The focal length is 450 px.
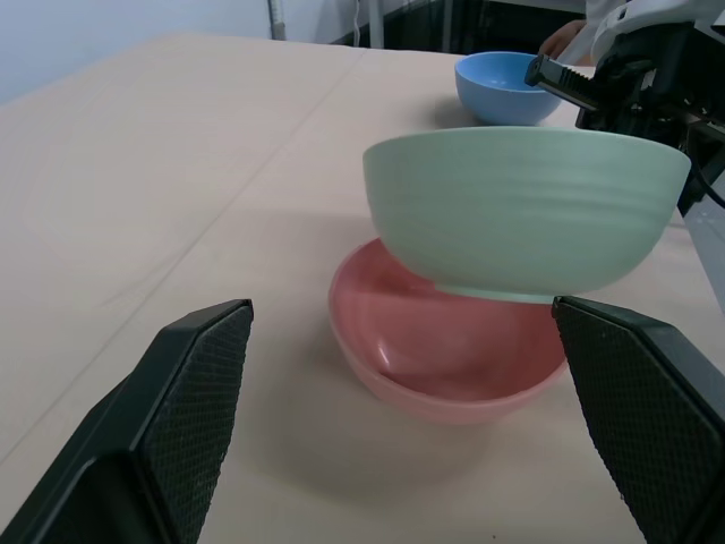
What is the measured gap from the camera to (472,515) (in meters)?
0.211

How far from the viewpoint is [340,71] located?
67.5 centimetres

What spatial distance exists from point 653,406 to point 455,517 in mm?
171

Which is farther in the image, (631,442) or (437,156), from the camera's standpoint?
(437,156)

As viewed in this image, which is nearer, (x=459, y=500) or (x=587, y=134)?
(x=587, y=134)

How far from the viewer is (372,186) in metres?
0.204

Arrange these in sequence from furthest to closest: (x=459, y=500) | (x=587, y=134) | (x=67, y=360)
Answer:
(x=67, y=360) → (x=459, y=500) → (x=587, y=134)

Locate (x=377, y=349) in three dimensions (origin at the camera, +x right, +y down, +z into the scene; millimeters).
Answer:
(9, 44, 266)

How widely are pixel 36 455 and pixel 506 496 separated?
249 mm

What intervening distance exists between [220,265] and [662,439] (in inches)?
12.72

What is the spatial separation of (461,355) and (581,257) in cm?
11.3

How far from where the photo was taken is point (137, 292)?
1.080 feet

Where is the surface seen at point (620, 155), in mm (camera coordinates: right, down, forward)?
(89, -41, 153)

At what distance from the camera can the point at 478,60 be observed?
56.5 cm

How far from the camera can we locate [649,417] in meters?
0.069

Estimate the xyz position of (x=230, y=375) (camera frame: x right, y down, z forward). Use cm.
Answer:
(-2.6, 2.0, 8.7)

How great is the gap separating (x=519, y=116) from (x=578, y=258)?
36.3 cm

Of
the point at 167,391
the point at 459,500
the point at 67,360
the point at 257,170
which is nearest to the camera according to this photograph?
the point at 167,391

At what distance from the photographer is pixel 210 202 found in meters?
0.413

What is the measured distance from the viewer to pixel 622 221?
0.163 metres

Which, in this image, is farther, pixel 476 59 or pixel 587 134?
pixel 476 59

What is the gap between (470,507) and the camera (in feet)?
0.700
